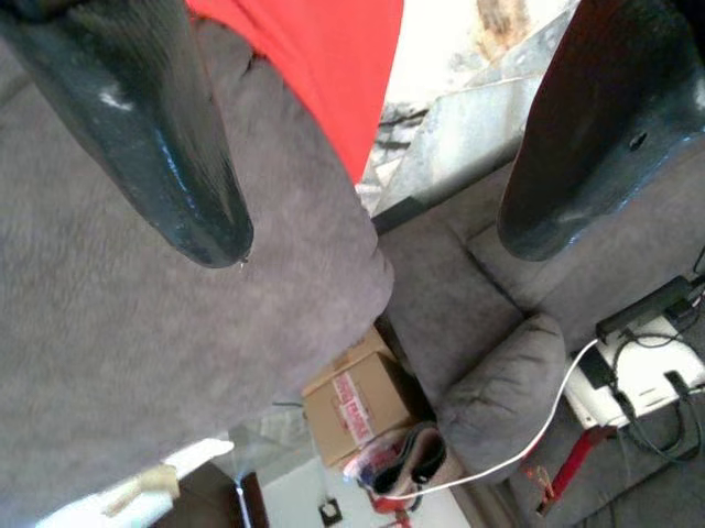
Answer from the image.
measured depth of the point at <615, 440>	42.6in.
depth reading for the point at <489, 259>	35.0in.
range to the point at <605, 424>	38.4in.
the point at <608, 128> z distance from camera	2.4in.
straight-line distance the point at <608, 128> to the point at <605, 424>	44.2in.
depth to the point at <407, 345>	34.5in.
